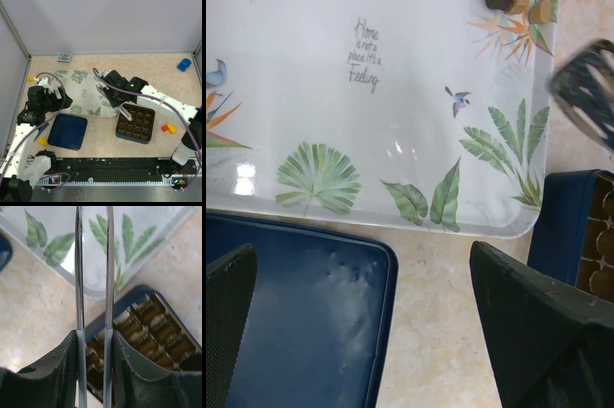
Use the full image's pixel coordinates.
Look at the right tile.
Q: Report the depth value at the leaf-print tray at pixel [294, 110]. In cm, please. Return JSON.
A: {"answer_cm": 29.1}
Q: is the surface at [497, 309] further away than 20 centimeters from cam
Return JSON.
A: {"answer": false}
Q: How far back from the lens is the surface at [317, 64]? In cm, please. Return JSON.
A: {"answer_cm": 30.0}
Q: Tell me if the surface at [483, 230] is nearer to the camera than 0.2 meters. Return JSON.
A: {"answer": false}
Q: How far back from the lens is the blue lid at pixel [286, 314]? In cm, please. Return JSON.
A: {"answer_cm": 29.2}
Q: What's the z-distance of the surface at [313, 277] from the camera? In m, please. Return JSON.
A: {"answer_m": 0.304}
